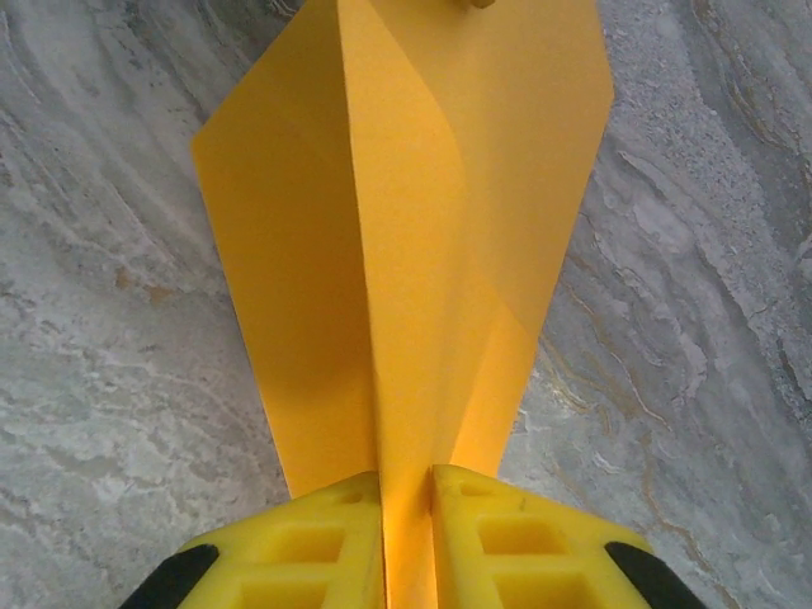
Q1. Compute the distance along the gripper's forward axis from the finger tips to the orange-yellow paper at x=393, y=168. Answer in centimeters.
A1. Around 5.7 centimeters forward.

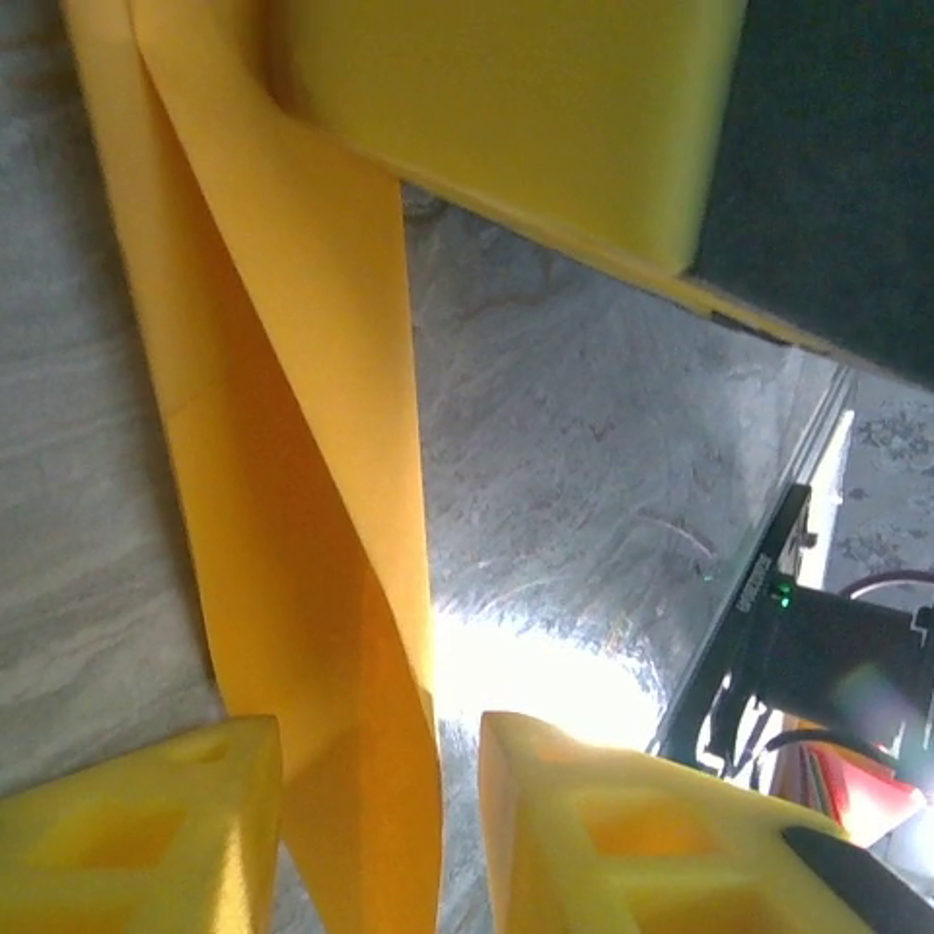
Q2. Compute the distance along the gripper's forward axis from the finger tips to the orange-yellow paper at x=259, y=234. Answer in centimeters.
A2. Around 1.2 centimeters forward.

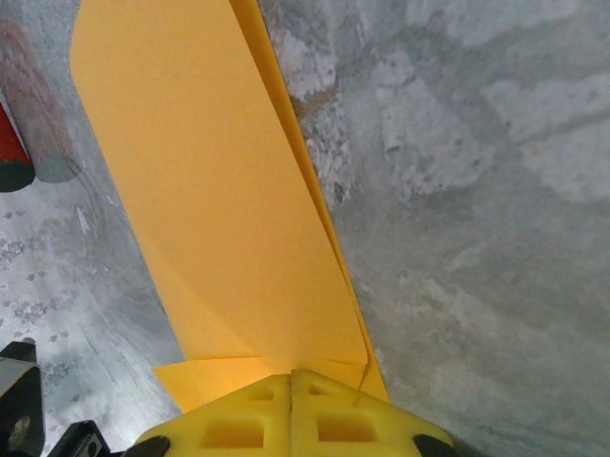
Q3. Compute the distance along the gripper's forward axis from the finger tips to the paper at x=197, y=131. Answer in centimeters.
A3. Around 3.0 centimeters forward.

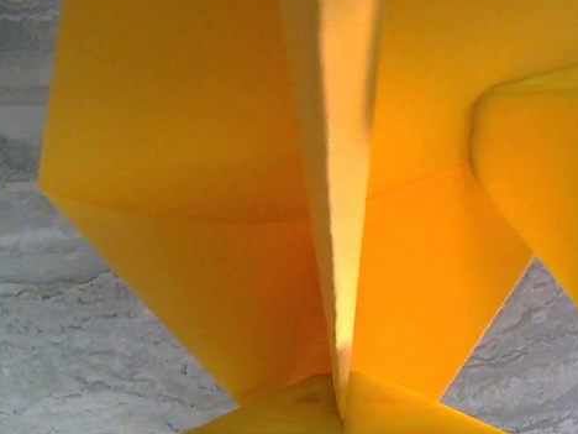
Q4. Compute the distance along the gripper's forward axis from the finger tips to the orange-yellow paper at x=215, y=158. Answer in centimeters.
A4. Around 1.8 centimeters forward.

